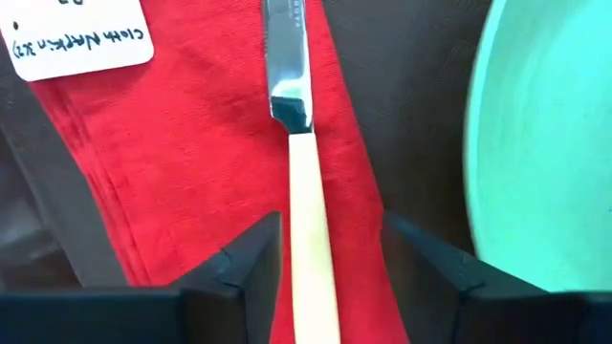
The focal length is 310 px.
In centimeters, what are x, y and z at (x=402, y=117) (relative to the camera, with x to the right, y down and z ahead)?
(4.0, -2.5, 13.3)

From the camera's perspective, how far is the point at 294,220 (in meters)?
0.125

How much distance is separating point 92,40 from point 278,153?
8.0cm

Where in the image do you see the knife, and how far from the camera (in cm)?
(305, 191), 12.3 cm

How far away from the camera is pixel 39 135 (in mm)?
140

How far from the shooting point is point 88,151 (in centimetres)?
12.8

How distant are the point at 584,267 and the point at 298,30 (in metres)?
0.149

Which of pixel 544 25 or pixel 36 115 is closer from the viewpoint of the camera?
pixel 544 25

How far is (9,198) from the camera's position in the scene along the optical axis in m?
0.144

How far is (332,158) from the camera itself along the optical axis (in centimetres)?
12.8

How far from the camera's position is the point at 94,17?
0.110 m

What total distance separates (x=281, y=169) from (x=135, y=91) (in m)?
0.066

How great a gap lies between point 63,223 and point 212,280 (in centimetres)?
13.2

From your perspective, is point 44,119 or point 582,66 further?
point 44,119

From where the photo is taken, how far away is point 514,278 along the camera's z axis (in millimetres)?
63

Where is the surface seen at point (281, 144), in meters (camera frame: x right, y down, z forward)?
(-0.011, -0.012, 0.126)

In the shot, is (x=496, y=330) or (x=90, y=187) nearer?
(x=496, y=330)

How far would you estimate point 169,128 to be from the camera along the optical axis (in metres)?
0.126
